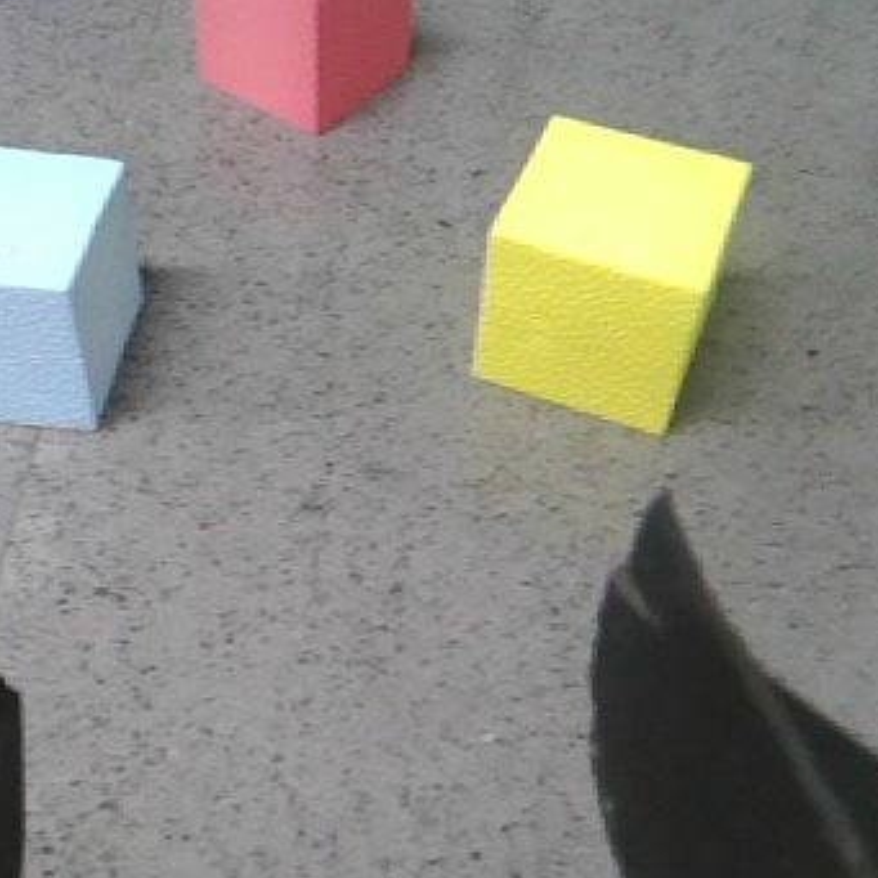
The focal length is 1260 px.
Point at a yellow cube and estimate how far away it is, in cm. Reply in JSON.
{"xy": [614, 225], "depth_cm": 35.4}
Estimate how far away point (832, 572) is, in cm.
34.2
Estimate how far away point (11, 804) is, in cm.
11.4
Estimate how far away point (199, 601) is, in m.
0.34
